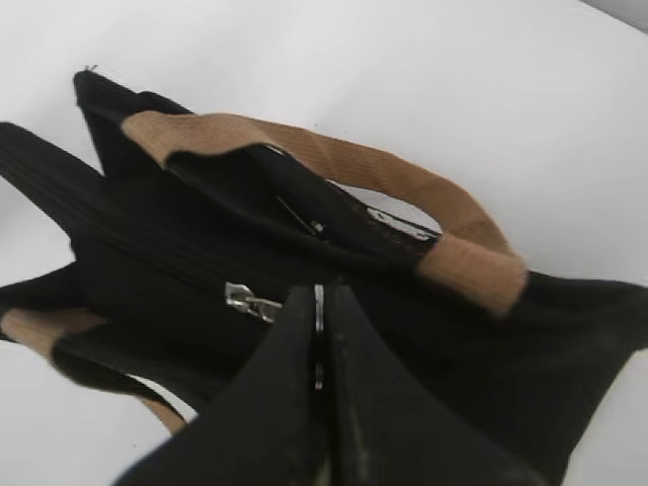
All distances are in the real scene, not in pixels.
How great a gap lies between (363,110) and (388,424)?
0.31 meters

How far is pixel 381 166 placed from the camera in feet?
0.96

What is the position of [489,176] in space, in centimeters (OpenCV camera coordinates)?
(10.6, -3.1, 32.2)

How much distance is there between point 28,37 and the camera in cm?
47.2

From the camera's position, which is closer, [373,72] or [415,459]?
[415,459]

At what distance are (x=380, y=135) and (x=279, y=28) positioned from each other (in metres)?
0.13

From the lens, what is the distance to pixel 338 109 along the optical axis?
36.5cm

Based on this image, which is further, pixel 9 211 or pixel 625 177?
pixel 9 211

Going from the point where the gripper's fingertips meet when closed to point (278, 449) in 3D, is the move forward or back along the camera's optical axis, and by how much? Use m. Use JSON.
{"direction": "back", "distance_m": 0.060}

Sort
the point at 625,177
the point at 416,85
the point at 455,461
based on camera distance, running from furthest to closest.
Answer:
the point at 416,85
the point at 625,177
the point at 455,461

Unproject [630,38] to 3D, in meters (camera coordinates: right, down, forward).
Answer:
(0.192, -0.117, 0.316)

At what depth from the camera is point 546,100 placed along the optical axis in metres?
0.32

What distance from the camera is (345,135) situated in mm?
358

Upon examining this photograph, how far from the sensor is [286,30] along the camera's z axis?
392 mm

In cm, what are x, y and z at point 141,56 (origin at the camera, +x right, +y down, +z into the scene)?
(-15.9, -14.5, 42.9)

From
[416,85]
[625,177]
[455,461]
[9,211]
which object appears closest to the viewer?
[455,461]

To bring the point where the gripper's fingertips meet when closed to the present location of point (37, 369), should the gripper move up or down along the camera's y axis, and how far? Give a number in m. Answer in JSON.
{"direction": "down", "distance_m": 0.087}

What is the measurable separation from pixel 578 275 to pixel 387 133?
0.15m

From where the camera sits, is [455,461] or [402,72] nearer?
[455,461]

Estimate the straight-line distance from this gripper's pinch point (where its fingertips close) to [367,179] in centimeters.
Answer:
18.7

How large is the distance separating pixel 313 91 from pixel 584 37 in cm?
18.5

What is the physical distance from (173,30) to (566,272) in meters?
0.36

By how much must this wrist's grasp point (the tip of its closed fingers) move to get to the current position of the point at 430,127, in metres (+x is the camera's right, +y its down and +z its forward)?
(0.073, -0.092, 0.220)

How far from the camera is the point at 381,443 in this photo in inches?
2.45

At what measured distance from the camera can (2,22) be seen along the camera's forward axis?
1.598 feet

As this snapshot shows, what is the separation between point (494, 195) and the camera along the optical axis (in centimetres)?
31.9

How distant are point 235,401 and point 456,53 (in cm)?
32.6
